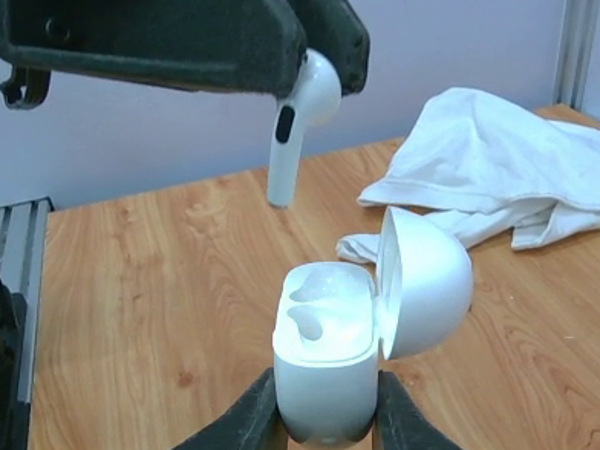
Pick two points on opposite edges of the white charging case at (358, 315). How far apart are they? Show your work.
Actual span: about 4.7 cm
Edge pixels: (278, 410), (434, 227)
Apparent span = sqrt((434 - 278)^2 + (410 - 227)^2) = 240 px
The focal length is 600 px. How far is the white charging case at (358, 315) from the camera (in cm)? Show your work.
Distance from the camera = focal length * actual span / apparent span = 600 * 4.7 / 240 = 11.8 cm
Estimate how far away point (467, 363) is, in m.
0.46
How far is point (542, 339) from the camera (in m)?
0.47
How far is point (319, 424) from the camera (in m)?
0.12
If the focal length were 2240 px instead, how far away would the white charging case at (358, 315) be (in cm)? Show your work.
Distance from the camera = focal length * actual span / apparent span = 2240 * 4.7 / 240 = 43.9 cm
